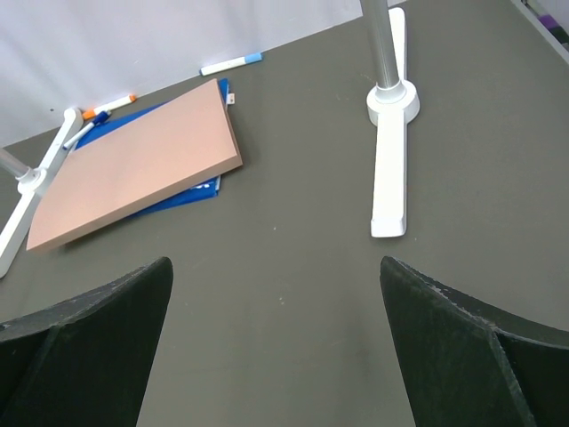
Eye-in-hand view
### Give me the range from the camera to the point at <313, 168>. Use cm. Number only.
43

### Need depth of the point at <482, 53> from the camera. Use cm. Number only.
44

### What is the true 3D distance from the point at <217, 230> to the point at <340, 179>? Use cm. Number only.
16

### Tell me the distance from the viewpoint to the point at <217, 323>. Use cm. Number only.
35

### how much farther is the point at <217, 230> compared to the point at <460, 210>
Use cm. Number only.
9

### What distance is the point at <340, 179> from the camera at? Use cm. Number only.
40

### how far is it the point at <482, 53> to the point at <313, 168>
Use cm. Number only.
26

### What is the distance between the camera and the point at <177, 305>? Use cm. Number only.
38

